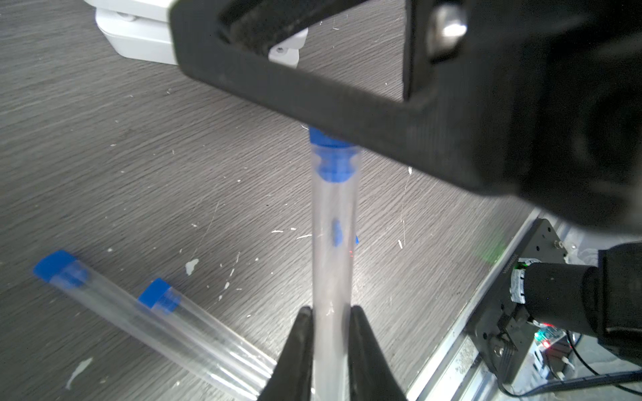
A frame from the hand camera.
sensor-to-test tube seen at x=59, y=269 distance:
0.130 meters
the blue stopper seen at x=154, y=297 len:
0.022 meters
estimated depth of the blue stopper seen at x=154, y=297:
0.147 meters
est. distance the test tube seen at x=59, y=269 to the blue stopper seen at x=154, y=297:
0.051 meters
